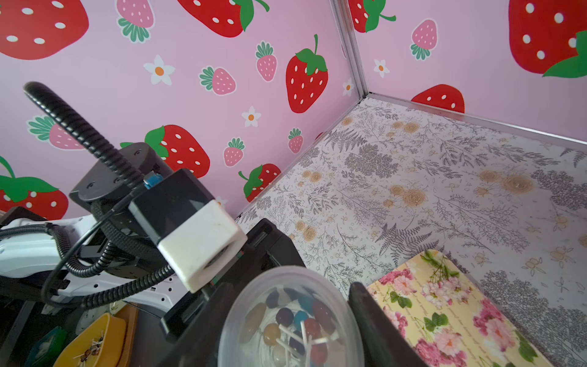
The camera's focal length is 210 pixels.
**Question:** At what distance from the camera does the yellow bowl @ (92, 343) appear?
**Answer:** 68.1 centimeters.

**Question:** How far off is the spot at (385, 231) from whoever took this picture?
**Answer:** 46.5 centimeters.

**Question:** Which is closer to where the photo was taken from, the spot at (370, 351) or the spot at (400, 239)?
**Answer:** The spot at (370, 351).

